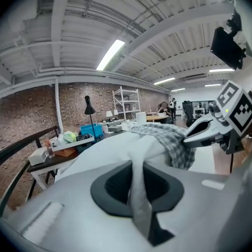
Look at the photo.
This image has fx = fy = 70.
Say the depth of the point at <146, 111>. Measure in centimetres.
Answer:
458.8 cm
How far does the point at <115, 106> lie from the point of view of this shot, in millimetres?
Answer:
3184 mm
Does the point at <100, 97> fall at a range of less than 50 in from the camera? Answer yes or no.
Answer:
no
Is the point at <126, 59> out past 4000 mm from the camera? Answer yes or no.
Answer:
no
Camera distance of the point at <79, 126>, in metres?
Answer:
2.461 m
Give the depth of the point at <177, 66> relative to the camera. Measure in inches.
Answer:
96.8 in
